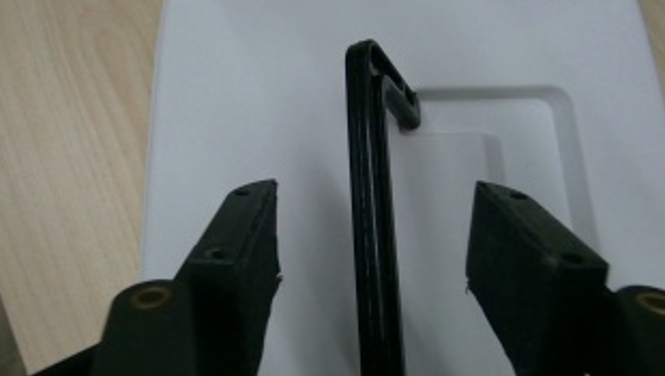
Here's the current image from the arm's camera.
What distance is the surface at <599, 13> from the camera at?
Approximately 171 mm
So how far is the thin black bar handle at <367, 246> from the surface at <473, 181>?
Approximately 69 mm
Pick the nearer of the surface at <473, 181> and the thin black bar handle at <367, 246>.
The thin black bar handle at <367, 246>
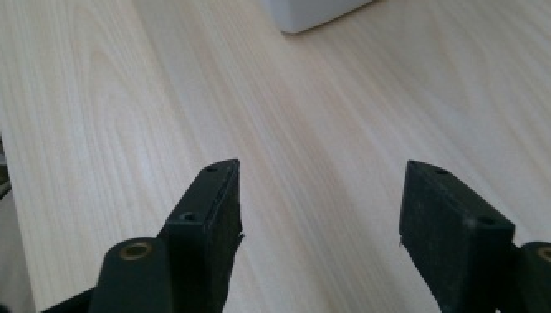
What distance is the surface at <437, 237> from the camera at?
Approximately 80 mm
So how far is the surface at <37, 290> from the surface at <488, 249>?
Approximately 209 mm
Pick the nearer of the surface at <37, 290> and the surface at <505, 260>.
The surface at <505, 260>
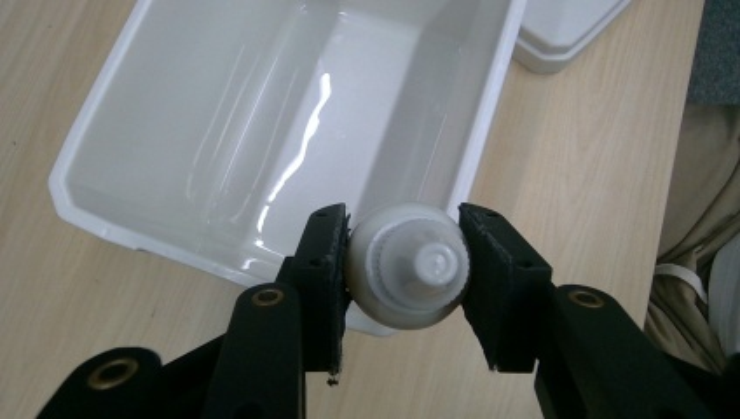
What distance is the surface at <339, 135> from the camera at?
Approximately 304 mm
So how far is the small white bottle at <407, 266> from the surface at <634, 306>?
Approximately 277 mm
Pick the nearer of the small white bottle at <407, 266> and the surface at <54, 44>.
The small white bottle at <407, 266>
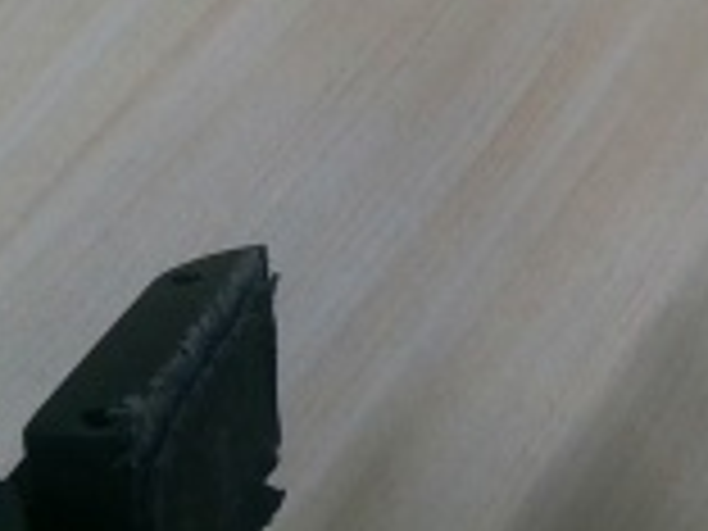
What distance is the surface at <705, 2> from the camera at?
Approximately 152 mm
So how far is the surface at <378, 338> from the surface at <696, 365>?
Approximately 44 mm
